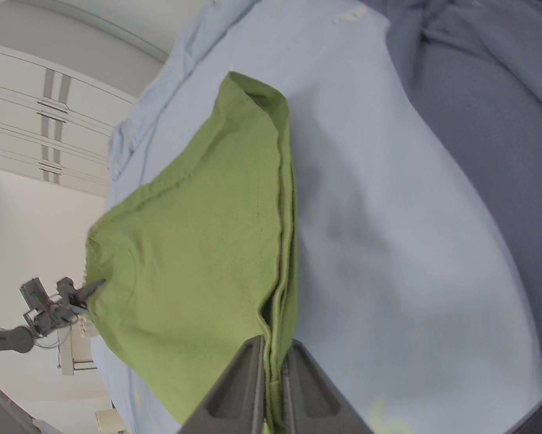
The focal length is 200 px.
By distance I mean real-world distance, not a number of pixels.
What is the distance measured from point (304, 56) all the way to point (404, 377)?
269mm

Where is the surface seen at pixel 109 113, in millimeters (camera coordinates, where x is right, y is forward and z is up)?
(-1043, 1043, 699)

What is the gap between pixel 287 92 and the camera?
18.1cm

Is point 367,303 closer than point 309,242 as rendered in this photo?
Yes

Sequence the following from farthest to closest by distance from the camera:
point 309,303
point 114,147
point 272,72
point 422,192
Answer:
point 114,147
point 272,72
point 309,303
point 422,192

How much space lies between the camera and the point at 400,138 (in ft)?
0.341

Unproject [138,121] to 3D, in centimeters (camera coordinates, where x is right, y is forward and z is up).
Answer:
(-49.1, 64.4, 36.6)

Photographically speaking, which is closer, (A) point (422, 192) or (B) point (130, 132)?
(A) point (422, 192)

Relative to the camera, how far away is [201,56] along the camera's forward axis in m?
0.442

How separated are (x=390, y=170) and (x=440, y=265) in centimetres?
5.7

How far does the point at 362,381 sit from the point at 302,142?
0.159 meters

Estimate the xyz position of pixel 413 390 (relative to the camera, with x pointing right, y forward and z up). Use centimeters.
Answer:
(6.9, 6.3, -8.0)

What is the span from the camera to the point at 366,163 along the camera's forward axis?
0.114 m

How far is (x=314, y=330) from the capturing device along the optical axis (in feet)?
0.346

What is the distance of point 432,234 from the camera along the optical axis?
8.2cm

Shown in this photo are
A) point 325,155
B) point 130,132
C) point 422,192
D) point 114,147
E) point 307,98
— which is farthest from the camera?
point 114,147

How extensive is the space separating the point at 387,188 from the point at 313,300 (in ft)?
0.249

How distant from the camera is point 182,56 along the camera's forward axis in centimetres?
45.5

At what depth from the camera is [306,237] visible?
12.7 cm

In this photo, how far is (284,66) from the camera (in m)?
0.198

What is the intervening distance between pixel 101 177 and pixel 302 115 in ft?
7.429

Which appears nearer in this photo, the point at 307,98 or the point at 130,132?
the point at 307,98

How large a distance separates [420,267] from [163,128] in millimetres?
567
